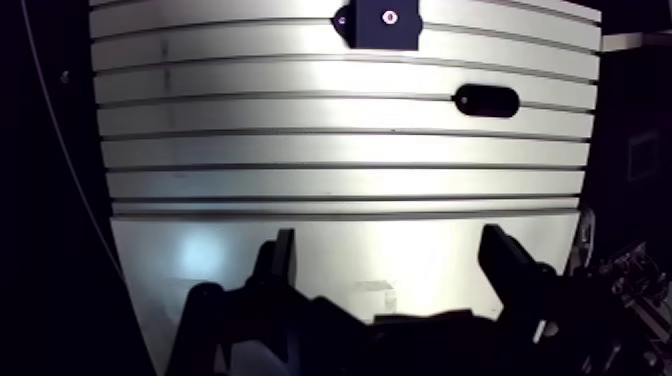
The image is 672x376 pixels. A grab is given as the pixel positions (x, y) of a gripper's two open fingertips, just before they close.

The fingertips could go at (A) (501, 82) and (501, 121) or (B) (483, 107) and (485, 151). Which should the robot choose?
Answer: A

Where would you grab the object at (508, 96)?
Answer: [[487, 73], [487, 129]]

